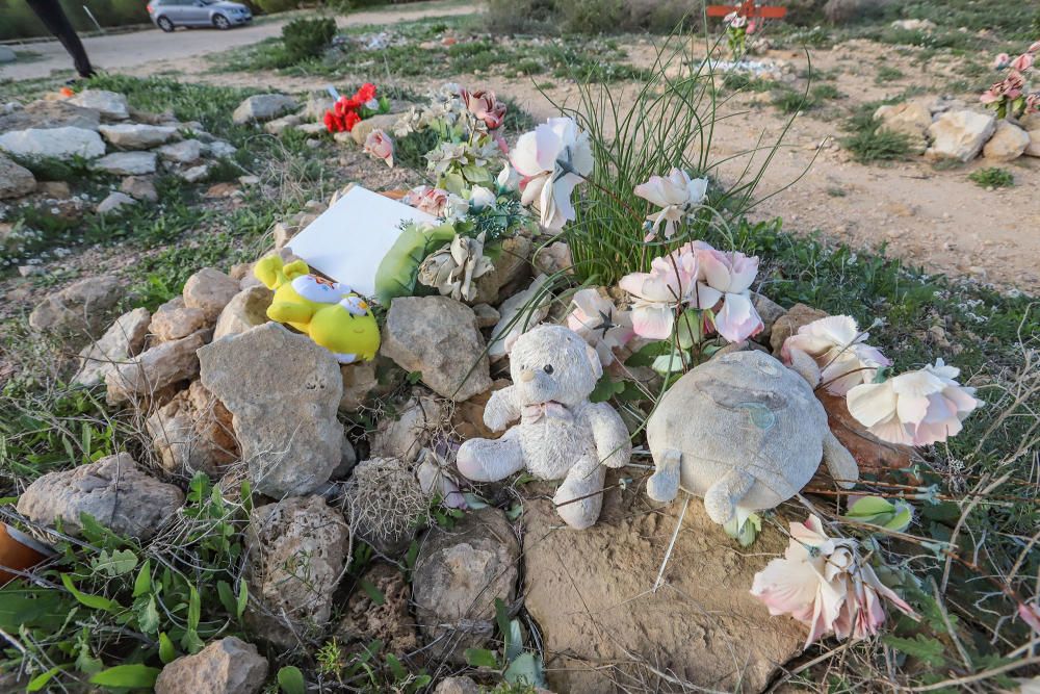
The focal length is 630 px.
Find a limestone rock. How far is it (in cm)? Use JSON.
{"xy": [280, 406], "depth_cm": 70.0}
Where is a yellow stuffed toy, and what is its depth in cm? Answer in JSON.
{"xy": [320, 309], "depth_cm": 76.8}
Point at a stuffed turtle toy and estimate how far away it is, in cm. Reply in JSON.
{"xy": [743, 434], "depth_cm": 58.0}
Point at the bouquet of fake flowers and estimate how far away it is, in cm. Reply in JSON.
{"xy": [355, 109], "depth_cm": 188.4}
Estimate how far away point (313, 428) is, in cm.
70.6
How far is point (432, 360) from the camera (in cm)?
77.0
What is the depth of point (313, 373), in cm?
71.8
